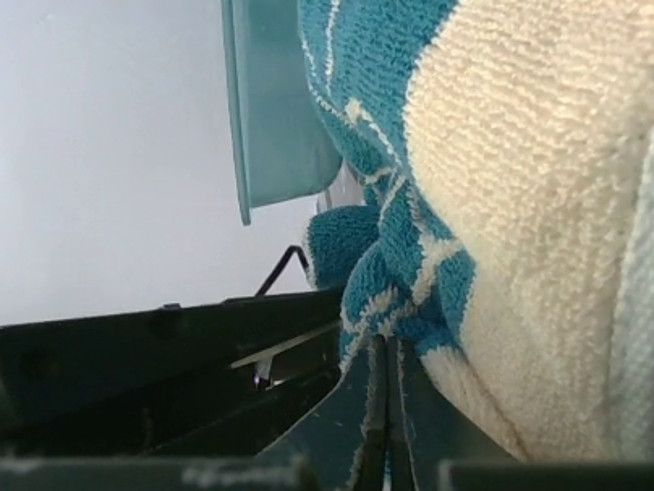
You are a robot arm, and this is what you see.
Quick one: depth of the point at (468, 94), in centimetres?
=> I'd estimate 10.1 cm.
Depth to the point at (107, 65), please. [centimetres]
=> Maybe 76.1 cm.
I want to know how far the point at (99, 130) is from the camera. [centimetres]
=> Close to 80.4 cm.
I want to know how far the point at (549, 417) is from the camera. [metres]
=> About 0.094 m.
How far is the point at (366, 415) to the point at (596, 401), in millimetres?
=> It's about 35 mm.
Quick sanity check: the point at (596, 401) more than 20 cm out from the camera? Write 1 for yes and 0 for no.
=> 0
